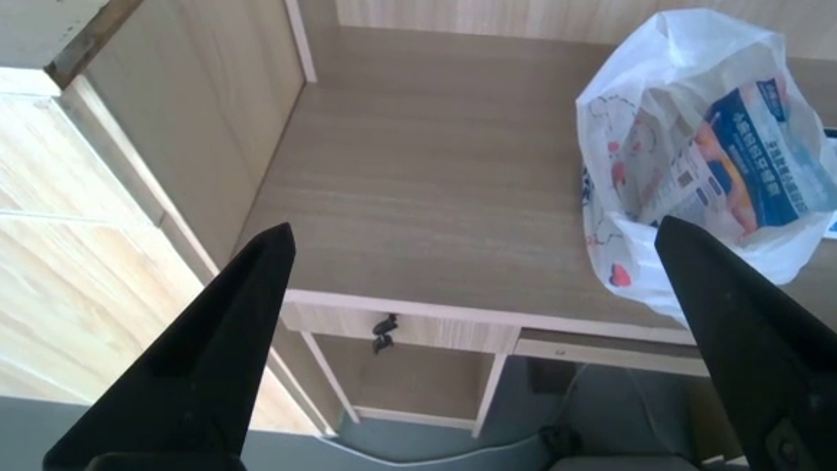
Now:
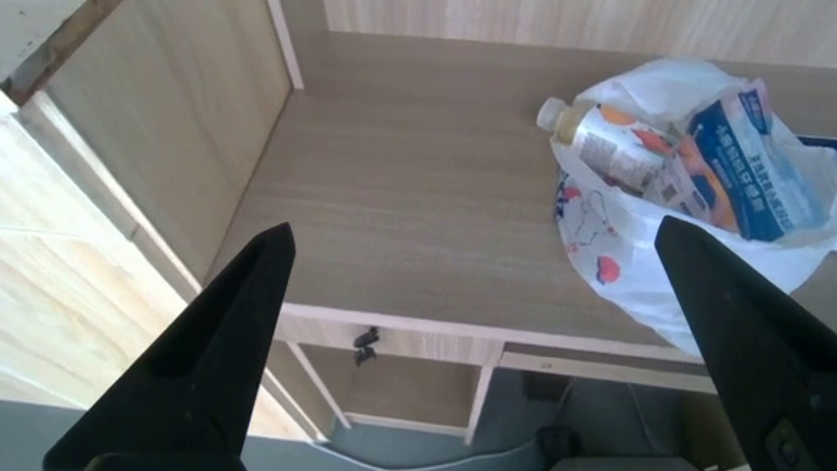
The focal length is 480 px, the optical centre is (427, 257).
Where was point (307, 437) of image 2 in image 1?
[317, 431]
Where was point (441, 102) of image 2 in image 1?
[453, 95]
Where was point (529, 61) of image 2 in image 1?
[538, 54]
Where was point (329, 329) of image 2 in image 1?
[346, 317]
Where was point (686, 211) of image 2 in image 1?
[701, 197]
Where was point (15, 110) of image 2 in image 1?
[57, 93]
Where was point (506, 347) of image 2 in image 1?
[522, 334]
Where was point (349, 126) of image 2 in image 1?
[363, 118]
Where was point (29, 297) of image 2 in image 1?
[50, 287]
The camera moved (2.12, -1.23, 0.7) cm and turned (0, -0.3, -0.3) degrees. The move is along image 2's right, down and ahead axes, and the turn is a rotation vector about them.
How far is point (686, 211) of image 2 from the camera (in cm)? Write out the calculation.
In image 1: (701, 197)
Lens distortion: small
Corrected for the turn = (701, 197) rotated by (0, 0.3, 0.3) degrees = (705, 198)
Shift in x = 705 - 686 = 19 px
Pixels from centre = 705 - 427 = 278 px
Depth = (focal length · move right - pixels from centre · move ahead) / shift = (480 · 2.12 - 278 · 0.7) / 19 = (1017.6 - 194.6) / 19 = 823 / 19 = 43.3 cm
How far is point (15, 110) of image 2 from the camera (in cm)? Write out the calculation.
In image 1: (57, 93)
Lens distortion: small
Corrected for the turn = (57, 93) rotated by (0, 0.3, 0.3) degrees = (62, 92)
Shift in x = 62 - 15 = 47 px
Pixels from centre = 62 - 427 = -365 px
Depth = (focal length · move right - pixels from centre · move ahead) / shift = (480 · 2.12 - (-365) · 0.7) / 47 = (1017.6 - (-255.5)) / 47 = 1273.1 / 47 = 27.1 cm
